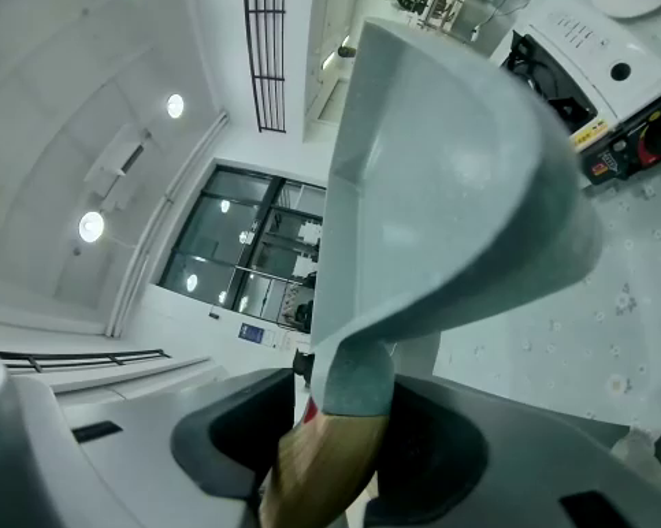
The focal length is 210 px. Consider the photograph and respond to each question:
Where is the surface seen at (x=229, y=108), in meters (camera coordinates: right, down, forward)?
(-2.422, -3.734, 4.007)

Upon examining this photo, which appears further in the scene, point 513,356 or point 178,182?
point 178,182

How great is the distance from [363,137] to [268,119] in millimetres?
5407

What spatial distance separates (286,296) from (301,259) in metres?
0.818

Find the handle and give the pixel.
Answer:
(312,482)

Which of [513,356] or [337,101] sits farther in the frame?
[337,101]

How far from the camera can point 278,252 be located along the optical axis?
4128 millimetres

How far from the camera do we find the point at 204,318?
3.324 m

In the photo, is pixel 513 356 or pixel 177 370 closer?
pixel 513 356

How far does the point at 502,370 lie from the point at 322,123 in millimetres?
5913

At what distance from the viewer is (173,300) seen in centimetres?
328.9

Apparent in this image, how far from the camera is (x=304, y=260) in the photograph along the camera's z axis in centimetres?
414.7

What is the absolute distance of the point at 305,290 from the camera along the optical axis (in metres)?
3.885

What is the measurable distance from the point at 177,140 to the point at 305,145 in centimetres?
287.5

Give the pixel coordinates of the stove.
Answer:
(606, 100)

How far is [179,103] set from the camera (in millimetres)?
2918

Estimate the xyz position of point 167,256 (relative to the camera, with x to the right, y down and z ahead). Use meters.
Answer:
(-3.370, -0.173, 3.643)

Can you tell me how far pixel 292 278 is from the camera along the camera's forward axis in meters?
4.003

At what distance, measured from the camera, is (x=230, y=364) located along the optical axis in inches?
125.07

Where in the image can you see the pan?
(444, 197)
